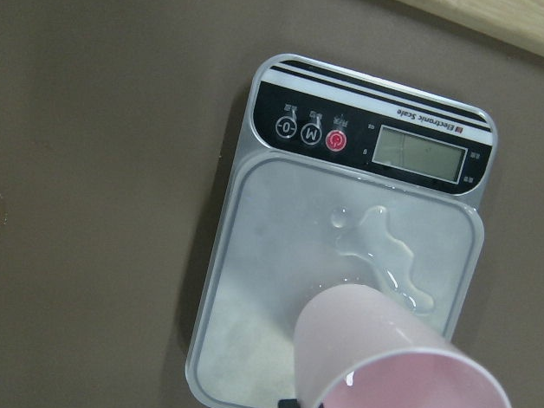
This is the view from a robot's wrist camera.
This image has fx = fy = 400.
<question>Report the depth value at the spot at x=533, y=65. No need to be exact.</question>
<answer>25 centimeters</answer>
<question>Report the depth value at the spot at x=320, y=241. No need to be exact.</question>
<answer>22 centimeters</answer>
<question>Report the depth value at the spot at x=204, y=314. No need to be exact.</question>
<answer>22 centimeters</answer>
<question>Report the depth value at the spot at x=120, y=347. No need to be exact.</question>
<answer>25 centimeters</answer>
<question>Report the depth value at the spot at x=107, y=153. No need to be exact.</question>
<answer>23 centimeters</answer>
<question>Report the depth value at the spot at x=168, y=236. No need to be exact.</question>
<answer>24 centimeters</answer>
